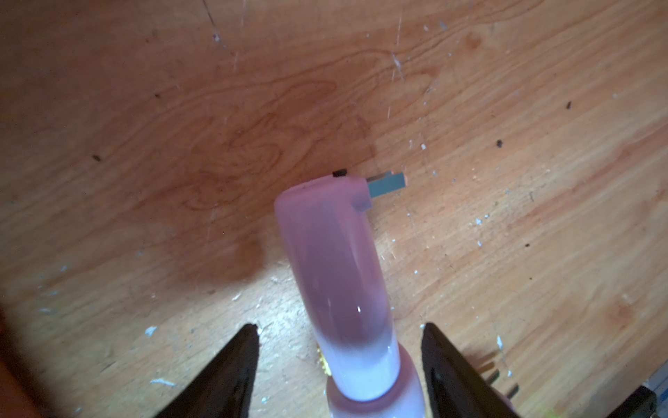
I need the approach-axis distance from the fingertips to the plug located at (387, 184).
5.2 centimeters
Need to align with the plug located at (387, 184): what's my horizontal and vertical correction?
2.6 centimeters right; 4.0 centimeters up
